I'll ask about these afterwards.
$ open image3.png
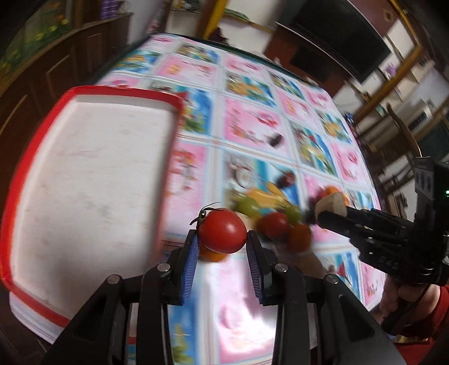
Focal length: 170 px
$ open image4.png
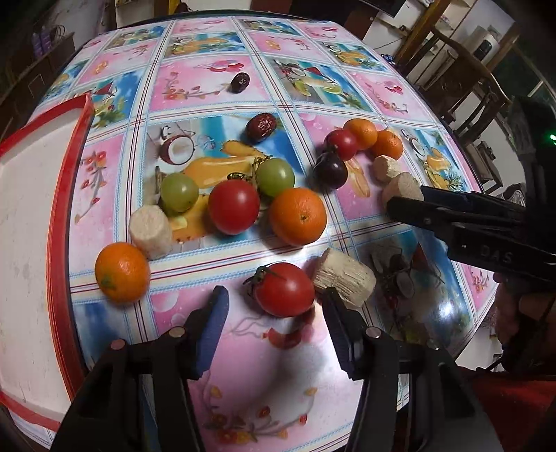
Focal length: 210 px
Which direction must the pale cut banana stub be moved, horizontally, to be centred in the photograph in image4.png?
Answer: right
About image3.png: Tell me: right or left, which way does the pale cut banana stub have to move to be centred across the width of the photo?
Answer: left
